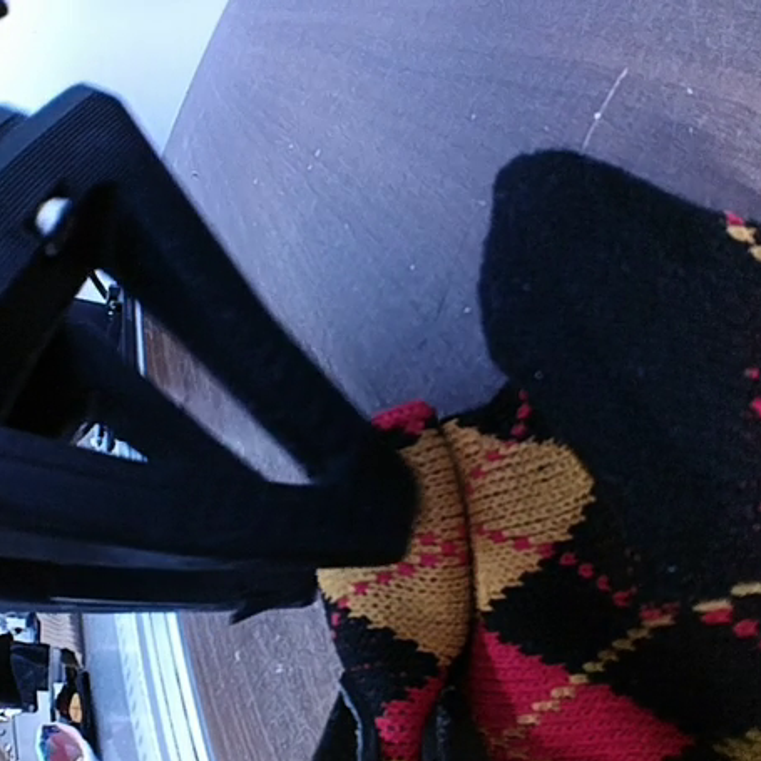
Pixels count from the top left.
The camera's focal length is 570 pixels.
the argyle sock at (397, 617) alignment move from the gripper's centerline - 1 millimetre left, 24 millimetres up
